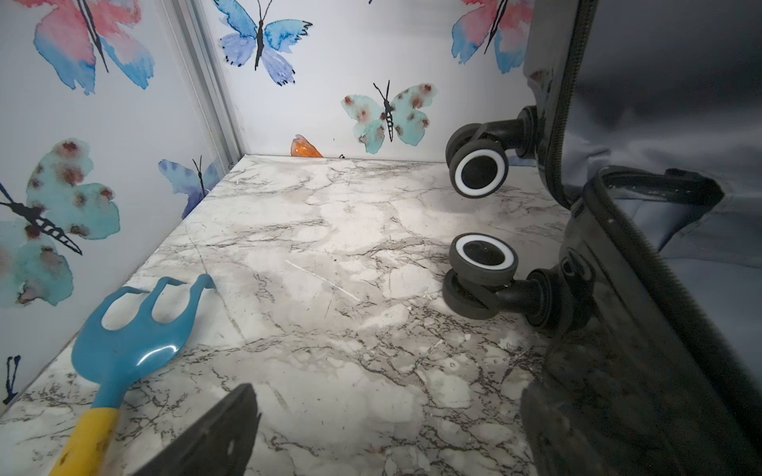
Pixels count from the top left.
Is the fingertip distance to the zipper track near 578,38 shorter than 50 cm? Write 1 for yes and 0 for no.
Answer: 1
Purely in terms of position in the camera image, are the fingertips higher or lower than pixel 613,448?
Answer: higher
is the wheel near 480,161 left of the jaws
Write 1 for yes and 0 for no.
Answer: 0
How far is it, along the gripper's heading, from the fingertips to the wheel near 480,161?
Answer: 18.6 cm
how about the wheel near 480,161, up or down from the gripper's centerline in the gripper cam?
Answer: up
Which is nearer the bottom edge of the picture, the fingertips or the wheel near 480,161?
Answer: the fingertips
